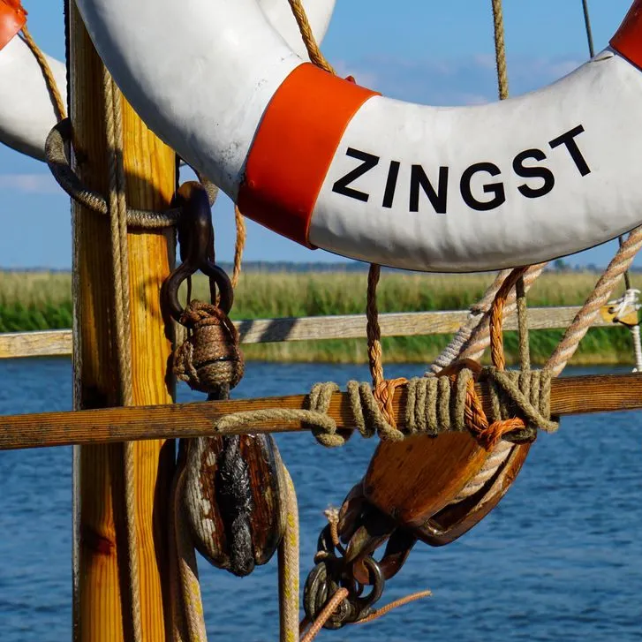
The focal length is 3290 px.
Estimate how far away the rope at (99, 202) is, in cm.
331.8
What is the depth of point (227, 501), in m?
3.303
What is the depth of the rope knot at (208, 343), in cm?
327.8
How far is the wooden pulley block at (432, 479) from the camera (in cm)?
350.3
